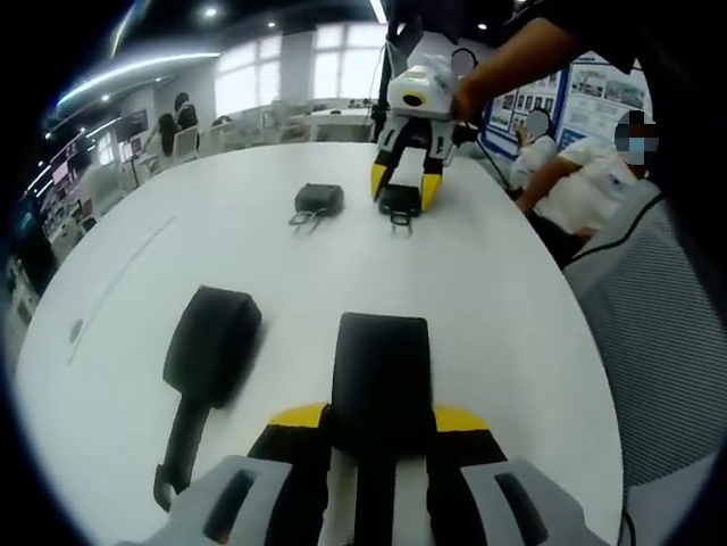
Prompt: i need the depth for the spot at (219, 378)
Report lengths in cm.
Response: 11.2

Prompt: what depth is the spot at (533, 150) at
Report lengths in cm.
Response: 116.5

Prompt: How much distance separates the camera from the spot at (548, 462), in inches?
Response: 3.7

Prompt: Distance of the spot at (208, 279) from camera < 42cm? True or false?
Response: true

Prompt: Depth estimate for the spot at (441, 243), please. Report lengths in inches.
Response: 9.6

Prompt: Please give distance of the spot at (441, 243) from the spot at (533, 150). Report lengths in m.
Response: 1.649

